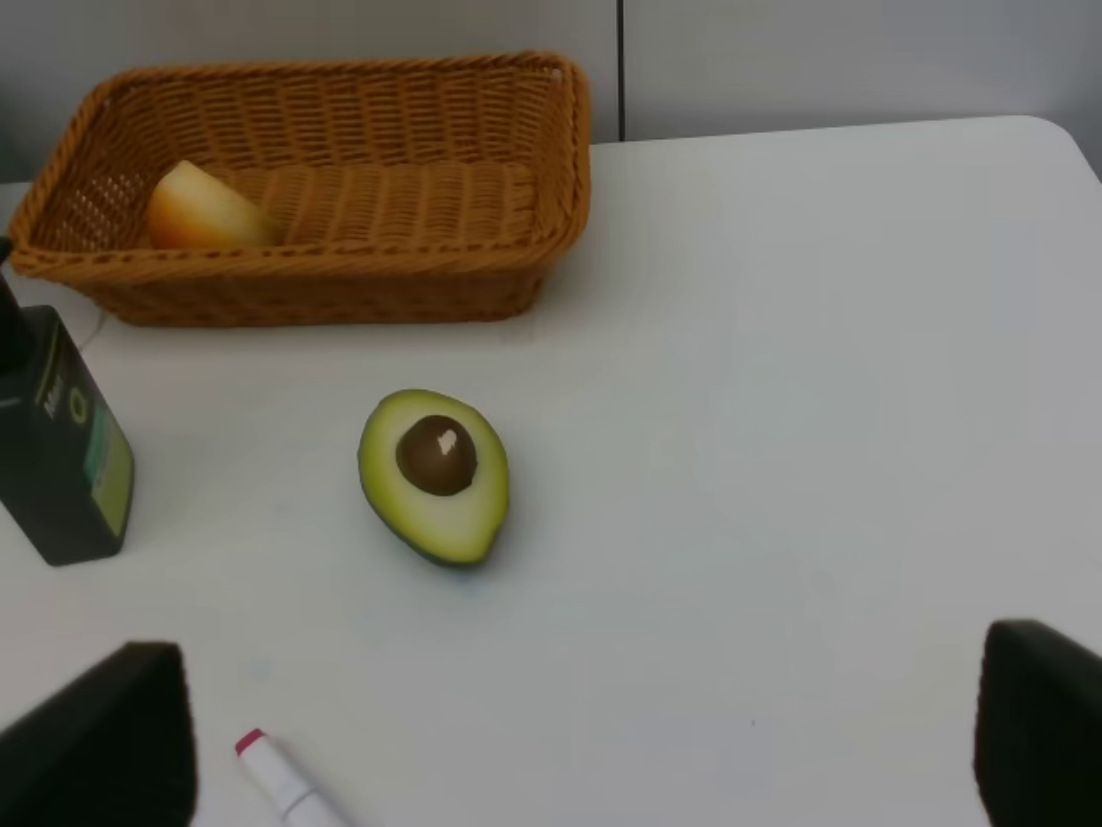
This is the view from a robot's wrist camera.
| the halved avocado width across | 71 mm |
